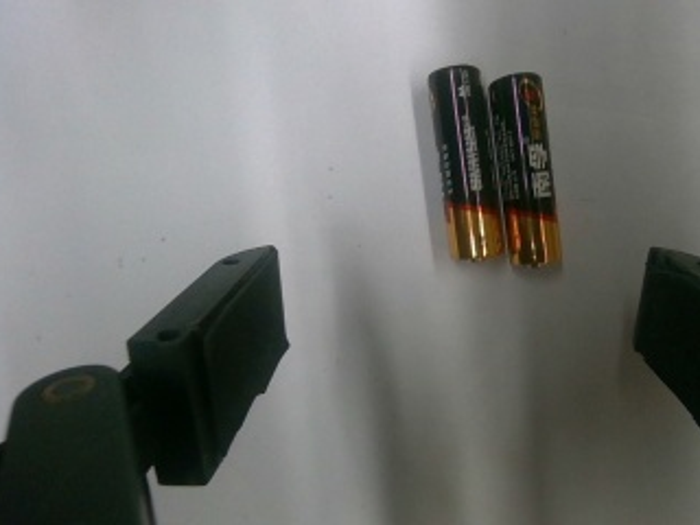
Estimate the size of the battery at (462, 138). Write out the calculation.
Physical size ≈ 4.8 cm
Edges: (453, 66), (479, 259)
Size in the image = √((479 - 453)² + (259 - 66)²) = 195 px
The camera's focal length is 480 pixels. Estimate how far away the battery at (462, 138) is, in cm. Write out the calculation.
Distance = focal length × physical size / size in the image = 480 × 4.8 / 195 = 11.8 cm
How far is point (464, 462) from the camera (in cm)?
14.0
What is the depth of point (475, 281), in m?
0.137
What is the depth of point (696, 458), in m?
0.146
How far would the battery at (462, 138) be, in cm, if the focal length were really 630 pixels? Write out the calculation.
Distance = focal length × physical size / size in the image = 630 × 4.8 / 195 = 15.5 cm
